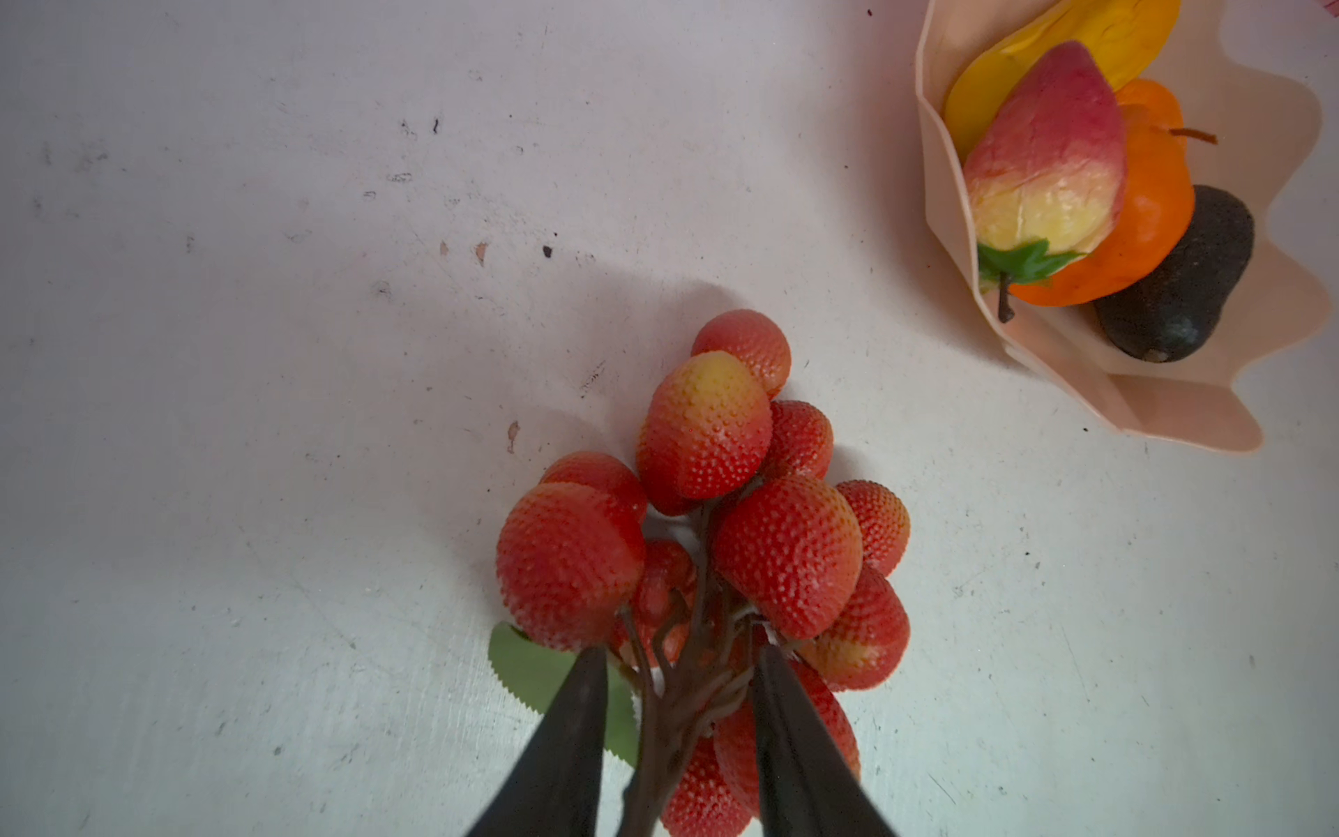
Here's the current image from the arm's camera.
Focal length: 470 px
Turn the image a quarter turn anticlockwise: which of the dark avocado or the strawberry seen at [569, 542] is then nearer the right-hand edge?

The strawberry

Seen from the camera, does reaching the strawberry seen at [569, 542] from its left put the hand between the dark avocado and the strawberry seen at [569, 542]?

No

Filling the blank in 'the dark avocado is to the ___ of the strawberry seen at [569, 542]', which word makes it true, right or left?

Right

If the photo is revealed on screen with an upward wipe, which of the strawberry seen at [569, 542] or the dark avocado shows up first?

The strawberry

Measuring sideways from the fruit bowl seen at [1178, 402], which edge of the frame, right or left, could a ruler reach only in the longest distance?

Left

